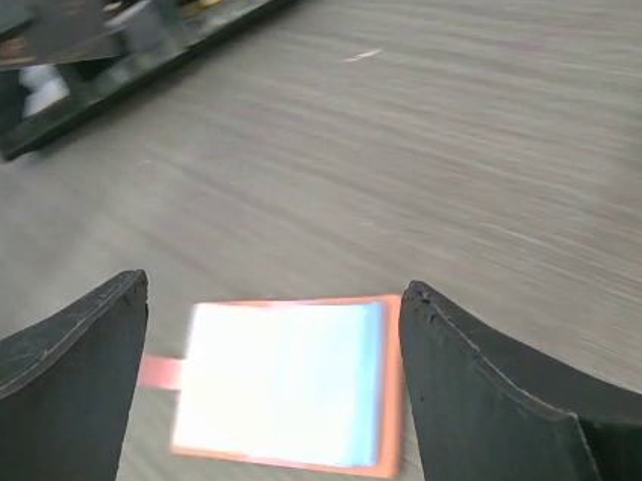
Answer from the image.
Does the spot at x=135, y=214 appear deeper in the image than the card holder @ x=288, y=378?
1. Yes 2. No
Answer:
1
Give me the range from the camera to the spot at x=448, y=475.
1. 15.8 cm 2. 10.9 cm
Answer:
2
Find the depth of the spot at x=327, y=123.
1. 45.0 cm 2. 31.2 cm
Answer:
1
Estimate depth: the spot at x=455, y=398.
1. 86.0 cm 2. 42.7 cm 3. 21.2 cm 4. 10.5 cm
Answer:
4
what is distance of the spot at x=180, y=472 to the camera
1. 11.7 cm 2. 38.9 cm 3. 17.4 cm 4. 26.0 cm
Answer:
2
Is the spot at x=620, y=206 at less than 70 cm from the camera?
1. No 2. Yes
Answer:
2
